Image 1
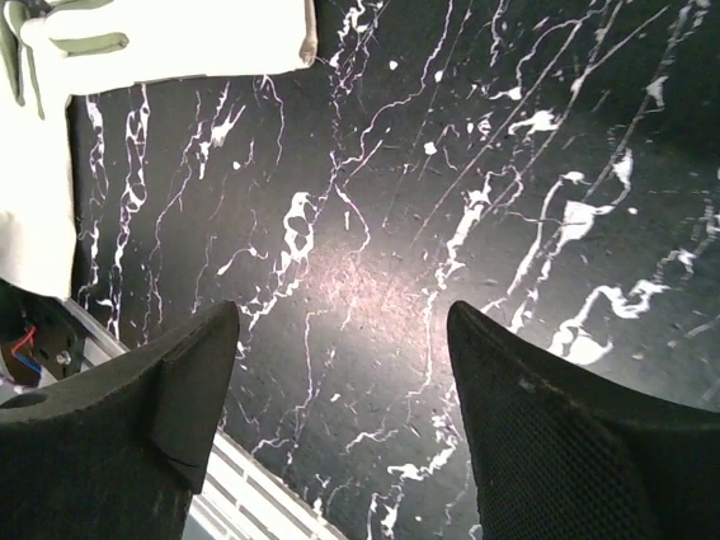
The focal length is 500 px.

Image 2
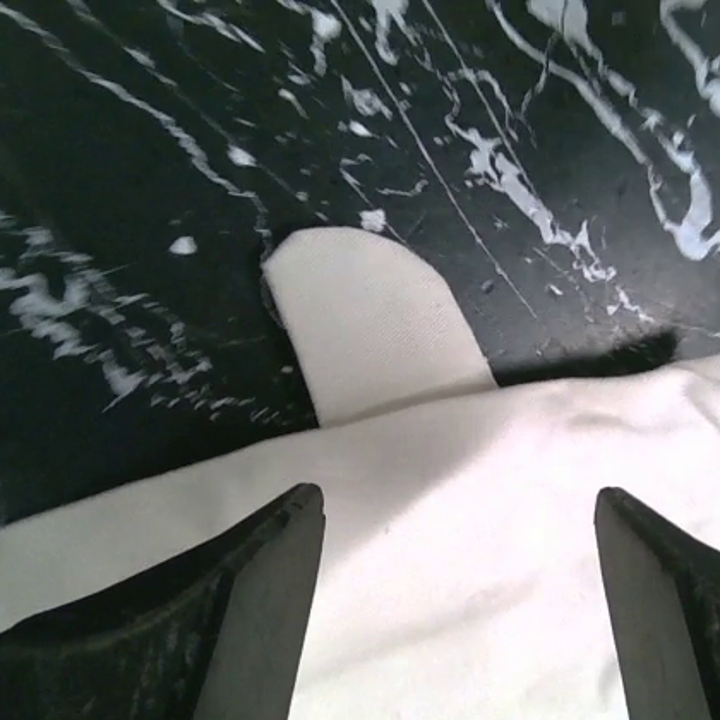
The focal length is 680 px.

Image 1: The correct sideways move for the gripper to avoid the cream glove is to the right.
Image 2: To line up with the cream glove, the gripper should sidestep right.
